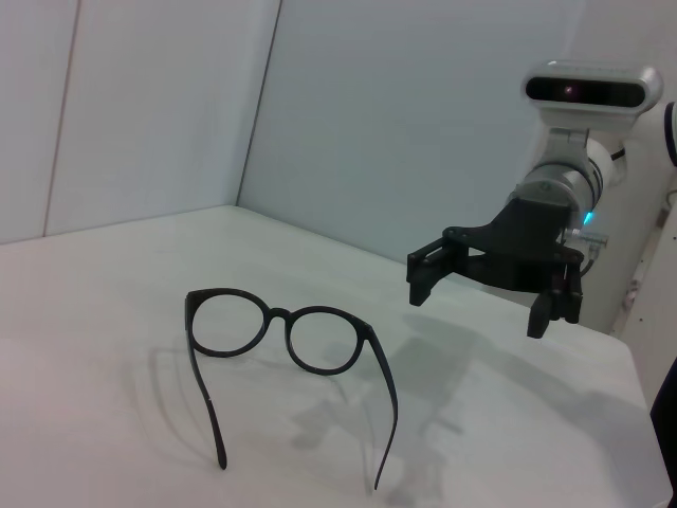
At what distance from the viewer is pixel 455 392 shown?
1.802ft

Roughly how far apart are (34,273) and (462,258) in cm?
36.2

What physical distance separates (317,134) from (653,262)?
1215 millimetres

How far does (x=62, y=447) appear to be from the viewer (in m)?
0.350

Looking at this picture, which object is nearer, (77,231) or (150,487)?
(150,487)

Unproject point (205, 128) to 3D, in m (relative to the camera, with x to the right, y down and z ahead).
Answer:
(-0.163, -0.167, 0.836)

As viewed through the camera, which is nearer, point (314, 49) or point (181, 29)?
point (181, 29)

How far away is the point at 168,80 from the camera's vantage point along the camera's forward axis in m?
0.734

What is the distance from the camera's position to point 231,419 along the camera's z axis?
41.7 centimetres

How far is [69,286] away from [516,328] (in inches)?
19.52

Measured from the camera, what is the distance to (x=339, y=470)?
39.5cm

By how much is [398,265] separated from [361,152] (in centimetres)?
16.7

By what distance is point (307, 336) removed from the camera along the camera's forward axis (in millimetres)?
581

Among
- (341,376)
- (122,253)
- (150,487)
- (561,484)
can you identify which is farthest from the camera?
(122,253)

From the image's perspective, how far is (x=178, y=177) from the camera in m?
0.811

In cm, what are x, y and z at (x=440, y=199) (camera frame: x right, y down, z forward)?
(15.0, -7.9, 88.4)

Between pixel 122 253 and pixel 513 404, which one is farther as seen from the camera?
pixel 122 253

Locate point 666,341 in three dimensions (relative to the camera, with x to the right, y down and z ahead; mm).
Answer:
(835, 210, 1621)

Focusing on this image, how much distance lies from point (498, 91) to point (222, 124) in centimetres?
36.8

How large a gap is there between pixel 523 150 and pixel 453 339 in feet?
1.008

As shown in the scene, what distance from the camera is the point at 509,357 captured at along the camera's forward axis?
66.8 cm

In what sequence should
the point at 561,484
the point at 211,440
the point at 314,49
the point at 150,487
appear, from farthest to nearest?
the point at 314,49 → the point at 561,484 → the point at 211,440 → the point at 150,487

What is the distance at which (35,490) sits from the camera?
31.4cm
